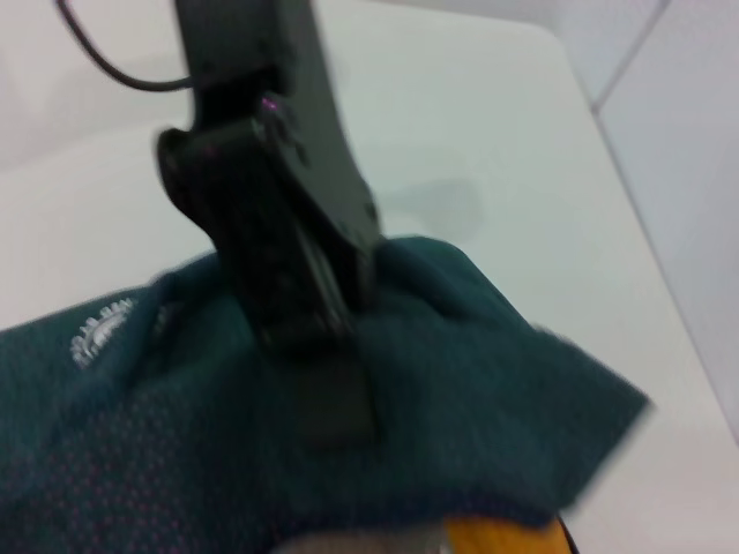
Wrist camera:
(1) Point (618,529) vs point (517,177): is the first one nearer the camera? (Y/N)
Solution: Y
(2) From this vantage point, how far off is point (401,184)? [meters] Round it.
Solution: 0.56
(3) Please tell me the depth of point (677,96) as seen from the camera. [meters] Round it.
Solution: 0.46
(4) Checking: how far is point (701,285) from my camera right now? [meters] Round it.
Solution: 0.46
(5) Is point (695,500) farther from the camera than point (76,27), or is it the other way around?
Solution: point (76,27)
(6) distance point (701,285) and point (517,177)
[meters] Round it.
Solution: 0.19
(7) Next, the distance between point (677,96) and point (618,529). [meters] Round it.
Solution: 0.28
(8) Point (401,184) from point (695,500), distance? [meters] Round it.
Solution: 0.30
